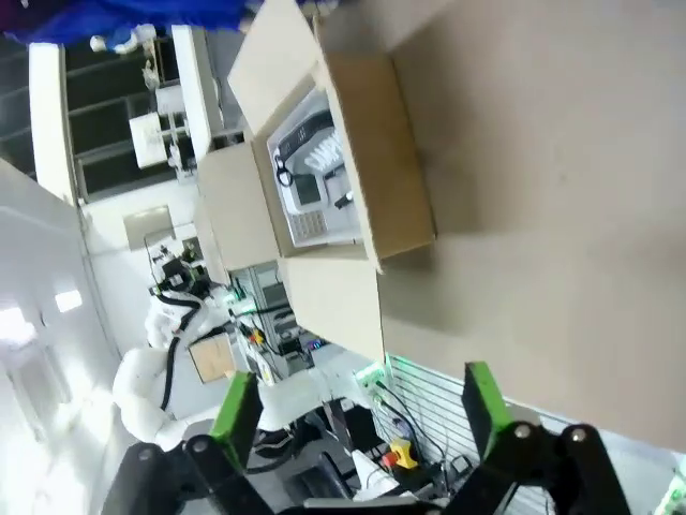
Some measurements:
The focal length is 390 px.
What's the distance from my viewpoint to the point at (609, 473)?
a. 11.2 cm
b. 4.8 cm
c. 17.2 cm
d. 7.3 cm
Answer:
d.
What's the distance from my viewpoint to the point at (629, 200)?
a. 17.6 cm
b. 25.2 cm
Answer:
b.
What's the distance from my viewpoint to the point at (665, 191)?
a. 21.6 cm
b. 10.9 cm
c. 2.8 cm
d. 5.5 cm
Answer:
a.
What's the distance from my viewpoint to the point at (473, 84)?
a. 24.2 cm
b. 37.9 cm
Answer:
b.
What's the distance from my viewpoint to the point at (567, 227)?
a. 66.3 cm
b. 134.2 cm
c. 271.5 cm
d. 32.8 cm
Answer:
d.
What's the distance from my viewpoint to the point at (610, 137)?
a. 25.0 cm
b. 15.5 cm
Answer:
a.
